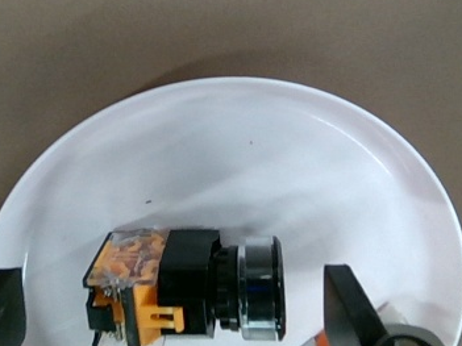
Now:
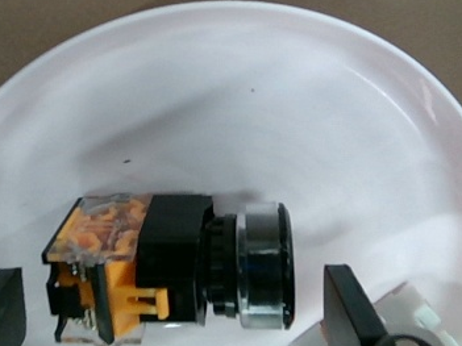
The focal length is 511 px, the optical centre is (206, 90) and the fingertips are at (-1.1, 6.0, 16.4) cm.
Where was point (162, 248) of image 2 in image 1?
[178, 274]
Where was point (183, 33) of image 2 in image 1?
[194, 98]
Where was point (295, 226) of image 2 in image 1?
[286, 255]
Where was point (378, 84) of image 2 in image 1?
[355, 137]
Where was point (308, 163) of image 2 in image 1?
[299, 202]
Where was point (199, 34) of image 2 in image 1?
[207, 99]
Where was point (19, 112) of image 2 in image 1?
[61, 164]
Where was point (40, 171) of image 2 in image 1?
[77, 211]
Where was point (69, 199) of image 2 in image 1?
[101, 233]
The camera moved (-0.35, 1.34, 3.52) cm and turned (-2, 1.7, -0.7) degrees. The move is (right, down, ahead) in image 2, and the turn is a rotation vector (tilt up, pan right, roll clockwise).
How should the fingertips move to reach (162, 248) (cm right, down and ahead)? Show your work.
Same point in image 1: (178, 274)
Lens distortion: small
With the camera's turn undone = (178, 274) rotated by (2, -1.7, 0.7) degrees = (161, 254)
Parallax in y = 254 - 248 = 6 px, too small to triangulate
Depth by eye ~ 13.5 cm
Right of the camera = (x - centre x) * depth / focal length = (162 - 206) * 13.5 / 511 = -1.2 cm
Down from the camera = (y - centre y) * depth / focal length = (248 - 90) * 13.5 / 511 = 4.2 cm
From the fingertips = (right, down, depth) - fingertips = (-1.2, 4.2, 13.5) - (-1.1, 6.0, 16.4) = (-0.1, -1.8, -2.9) cm
Between the fingers? no
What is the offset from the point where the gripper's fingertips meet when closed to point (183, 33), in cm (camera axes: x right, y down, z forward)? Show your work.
Same point in image 1: (194, 98)
Lens distortion: small
With the camera's turn undone = (194, 98) rotated by (2, -1.7, 0.7) degrees = (179, 80)
Parallax in y = 80 - 33 = 47 px
Pixels from centre = 80 - 90 = -10 px
Depth = (focal length * move down - pixels from centre * move ahead) / parallax = (511 * 1.34 - (-10) * 3.52) / 47 = (684.74 - (-35.2)) / 47 = 719.94 / 47 = 15.3 cm
Right of the camera = (x - centre x) * depth / focal length = (183 - 206) * 15.3 / 511 = -0.7 cm
Down from the camera = (y - centre y) * depth / focal length = (33 - 90) * 15.3 / 511 = -1.7 cm
From the fingertips = (right, down, depth) - fingertips = (-0.7, -1.7, 15.3) - (-1.1, 6.0, 16.4) = (0.4, -7.7, -1.1) cm
Between the fingers? no
